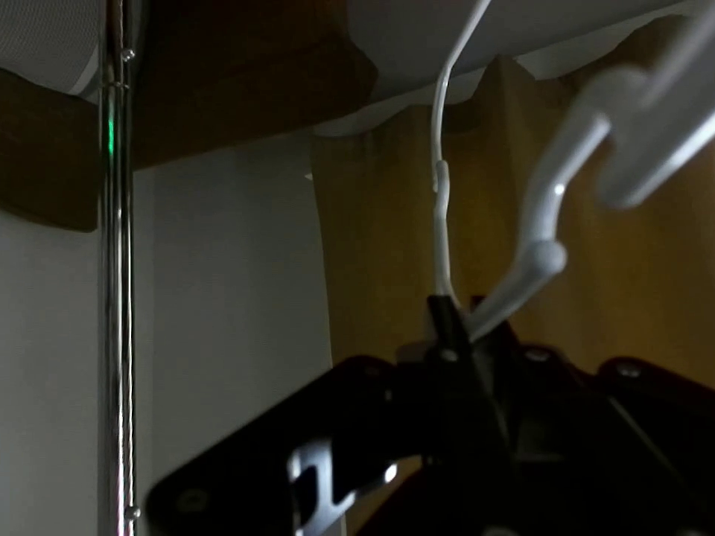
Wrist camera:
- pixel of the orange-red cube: Orange-red cube not visible
- rack post position in the image: x=117, y=298
